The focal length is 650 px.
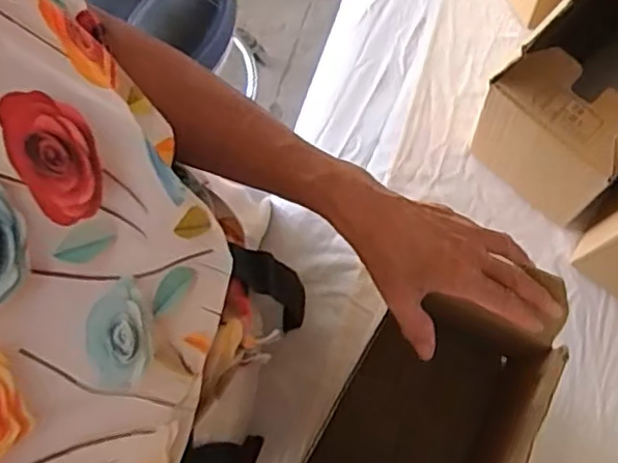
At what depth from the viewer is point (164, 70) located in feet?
1.292

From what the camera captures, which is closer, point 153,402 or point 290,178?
point 153,402

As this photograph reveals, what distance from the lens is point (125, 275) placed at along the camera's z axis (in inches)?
11.26

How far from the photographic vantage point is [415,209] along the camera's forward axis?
0.417 metres

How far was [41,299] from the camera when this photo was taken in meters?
0.245

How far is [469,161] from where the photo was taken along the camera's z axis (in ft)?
2.246

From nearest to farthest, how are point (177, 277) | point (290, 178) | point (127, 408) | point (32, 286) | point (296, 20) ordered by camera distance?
point (32, 286) → point (127, 408) → point (177, 277) → point (290, 178) → point (296, 20)

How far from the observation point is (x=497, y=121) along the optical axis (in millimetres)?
569

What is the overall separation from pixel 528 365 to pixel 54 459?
1.576ft

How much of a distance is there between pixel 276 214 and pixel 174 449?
0.399 m

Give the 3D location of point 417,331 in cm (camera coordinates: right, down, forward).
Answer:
(7.2, 6.6, 42.9)

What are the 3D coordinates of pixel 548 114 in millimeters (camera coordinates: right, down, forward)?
(201, -98, 521)

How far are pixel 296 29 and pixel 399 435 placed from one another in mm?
1097

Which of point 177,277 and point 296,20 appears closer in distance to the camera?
point 177,277

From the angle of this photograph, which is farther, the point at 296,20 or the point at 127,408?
the point at 296,20

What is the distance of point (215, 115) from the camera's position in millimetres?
394

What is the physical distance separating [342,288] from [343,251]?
39 mm

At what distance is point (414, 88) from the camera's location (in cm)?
71.0

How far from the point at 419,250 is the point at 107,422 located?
20.8 cm

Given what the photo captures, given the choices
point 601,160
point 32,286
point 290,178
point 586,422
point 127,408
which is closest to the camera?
point 32,286

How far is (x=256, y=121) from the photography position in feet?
1.316

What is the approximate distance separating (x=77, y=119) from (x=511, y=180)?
1.582ft

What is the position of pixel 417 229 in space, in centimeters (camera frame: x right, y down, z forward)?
(6.9, -0.1, 40.6)
